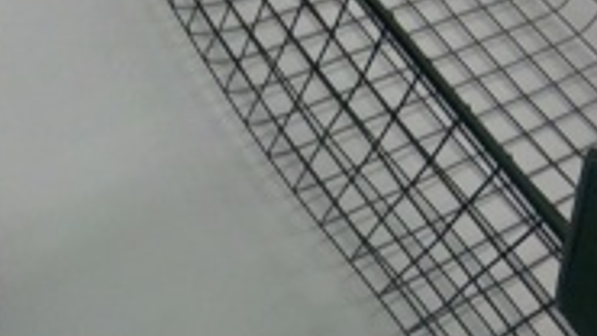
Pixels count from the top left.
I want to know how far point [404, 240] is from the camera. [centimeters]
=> About 21.1 cm.
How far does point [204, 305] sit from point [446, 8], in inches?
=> About 6.0 in.
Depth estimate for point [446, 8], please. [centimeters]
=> About 27.4 cm.
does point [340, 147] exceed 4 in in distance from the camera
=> Yes.
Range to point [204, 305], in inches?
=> About 7.3 in.
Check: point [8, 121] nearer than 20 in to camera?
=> Yes.
